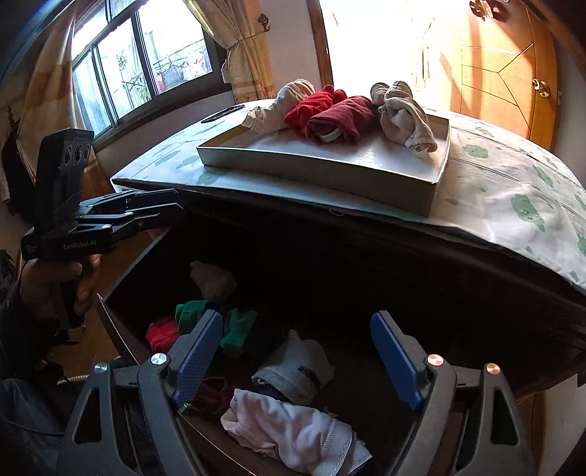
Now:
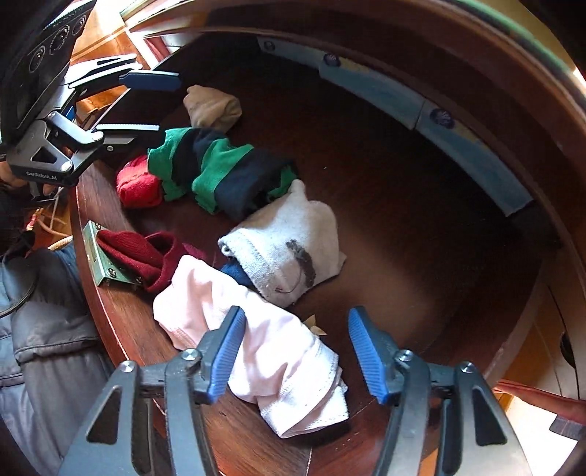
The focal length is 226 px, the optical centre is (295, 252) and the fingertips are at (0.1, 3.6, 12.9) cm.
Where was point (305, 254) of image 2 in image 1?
[311, 372]
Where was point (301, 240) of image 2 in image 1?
[306, 364]
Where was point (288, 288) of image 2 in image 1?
[306, 393]
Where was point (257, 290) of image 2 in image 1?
[288, 399]
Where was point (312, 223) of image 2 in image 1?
[309, 353]
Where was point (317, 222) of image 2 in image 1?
[312, 352]
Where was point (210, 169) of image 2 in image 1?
[234, 332]
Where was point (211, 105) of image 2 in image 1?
[216, 280]
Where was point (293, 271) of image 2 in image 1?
[307, 383]
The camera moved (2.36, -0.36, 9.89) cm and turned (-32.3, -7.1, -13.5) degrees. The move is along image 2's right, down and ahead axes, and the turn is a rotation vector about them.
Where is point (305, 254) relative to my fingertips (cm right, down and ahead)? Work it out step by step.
In image 1: (311, 372)
Lens distortion: too large to triangulate
Estimated depth ≈ 13.9 cm
Right of the camera = (x - centre x) * depth / focal length = (305 - 295) * 13.9 / 226 = 0.6 cm
Down from the camera = (y - centre y) * depth / focal length = (254 - 252) * 13.9 / 226 = 0.1 cm
Offset = (right, down, depth) - fingertips = (0.6, 0.1, 13.9) - (0.1, 3.6, 12.9) = (0.5, -3.5, 1.0) cm
Between the fingers? no
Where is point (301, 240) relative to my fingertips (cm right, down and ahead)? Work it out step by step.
In image 1: (306, 364)
Lens distortion: too large to triangulate
Estimated depth ≈ 13.8 cm
Right of the camera = (x - centre x) * depth / focal length = (301 - 295) * 13.8 / 226 = 0.4 cm
Down from the camera = (y - centre y) * depth / focal length = (240 - 252) * 13.8 / 226 = -0.7 cm
Offset = (right, down, depth) - fingertips = (0.4, -0.7, 13.8) - (0.1, 3.6, 12.9) = (0.3, -4.3, 0.9) cm
Between the fingers? no
